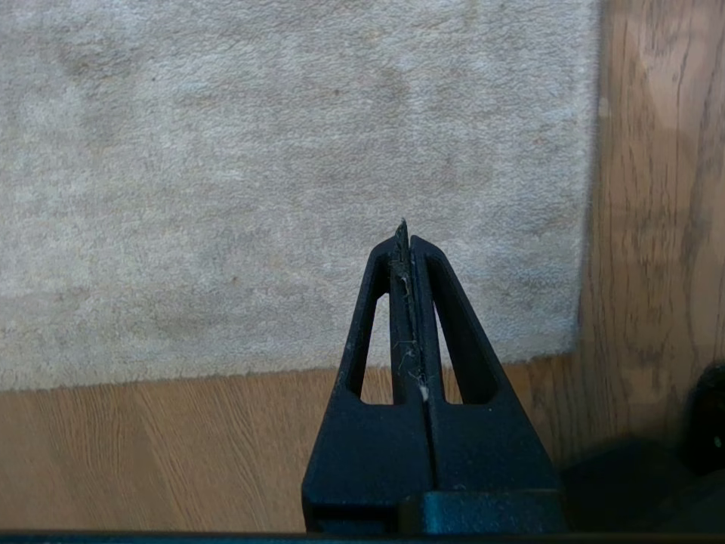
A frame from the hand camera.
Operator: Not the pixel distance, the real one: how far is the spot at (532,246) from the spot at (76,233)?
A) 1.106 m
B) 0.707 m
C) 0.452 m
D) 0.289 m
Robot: C
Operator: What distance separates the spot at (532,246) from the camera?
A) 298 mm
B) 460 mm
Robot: B
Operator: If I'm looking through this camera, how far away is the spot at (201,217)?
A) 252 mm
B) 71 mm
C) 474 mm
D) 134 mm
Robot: C
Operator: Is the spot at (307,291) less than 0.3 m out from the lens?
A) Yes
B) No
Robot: B
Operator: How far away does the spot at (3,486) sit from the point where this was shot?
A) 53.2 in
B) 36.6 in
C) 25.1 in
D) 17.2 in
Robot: C
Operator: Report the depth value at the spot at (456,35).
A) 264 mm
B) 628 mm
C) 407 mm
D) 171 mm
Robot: C
